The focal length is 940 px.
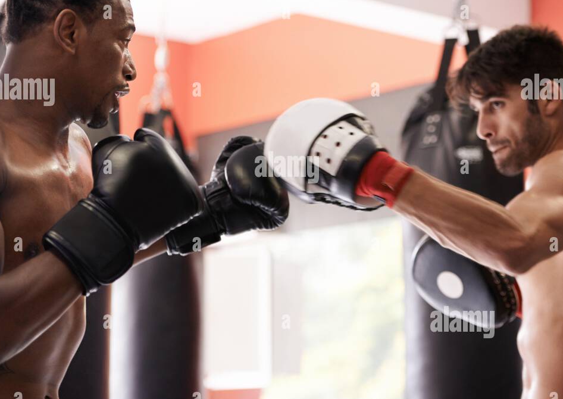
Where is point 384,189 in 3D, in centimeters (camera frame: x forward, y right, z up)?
(187, 20, 2)

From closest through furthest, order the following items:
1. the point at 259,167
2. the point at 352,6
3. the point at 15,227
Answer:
the point at 15,227, the point at 259,167, the point at 352,6

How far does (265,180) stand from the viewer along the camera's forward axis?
1.83 metres

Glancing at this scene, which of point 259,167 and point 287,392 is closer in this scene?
point 259,167

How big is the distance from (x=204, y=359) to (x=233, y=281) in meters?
1.45

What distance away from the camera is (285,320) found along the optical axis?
4854 millimetres

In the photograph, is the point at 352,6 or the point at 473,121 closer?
the point at 473,121

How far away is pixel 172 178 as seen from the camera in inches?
59.5

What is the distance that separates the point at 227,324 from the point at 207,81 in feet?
5.14

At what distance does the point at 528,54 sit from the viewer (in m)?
2.35

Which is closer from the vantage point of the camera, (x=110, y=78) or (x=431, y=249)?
(x=110, y=78)

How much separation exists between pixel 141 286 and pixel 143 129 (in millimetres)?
1827

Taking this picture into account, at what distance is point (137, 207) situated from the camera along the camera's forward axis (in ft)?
4.78

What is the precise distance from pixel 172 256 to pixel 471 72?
1.42 m

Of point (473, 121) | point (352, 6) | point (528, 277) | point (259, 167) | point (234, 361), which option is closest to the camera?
point (259, 167)

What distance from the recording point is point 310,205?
4.95 meters

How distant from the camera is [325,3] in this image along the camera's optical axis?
141 inches

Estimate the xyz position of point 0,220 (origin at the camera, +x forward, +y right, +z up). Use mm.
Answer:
(1448, -432, -32)

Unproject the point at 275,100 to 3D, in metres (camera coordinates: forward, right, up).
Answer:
(5.13, -0.03, 0.54)

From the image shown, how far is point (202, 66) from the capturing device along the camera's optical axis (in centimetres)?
567

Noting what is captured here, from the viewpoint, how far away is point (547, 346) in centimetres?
210

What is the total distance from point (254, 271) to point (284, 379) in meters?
0.93

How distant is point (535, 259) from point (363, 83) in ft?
9.49
